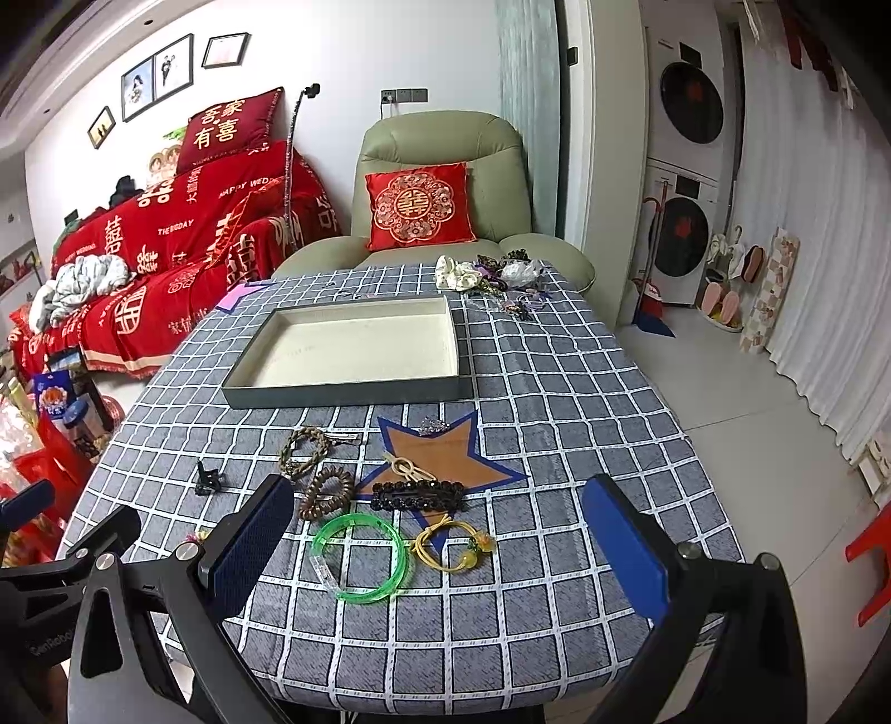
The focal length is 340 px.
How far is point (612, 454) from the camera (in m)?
0.31
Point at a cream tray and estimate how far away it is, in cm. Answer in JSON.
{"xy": [366, 350], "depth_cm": 46.0}
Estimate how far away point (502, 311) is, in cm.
54.2
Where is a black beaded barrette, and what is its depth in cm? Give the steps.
Pixel: (425, 496)
Edges: (372, 493), (463, 497)
Size in the image = √((463 − 372)² + (497 − 493)²) = 91 px
Actual size ≈ 7.9 cm
Distance from the camera = focal length × actual size / size in the image = 340 × 7.9 / 91 = 29.5 cm
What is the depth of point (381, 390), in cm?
36.5
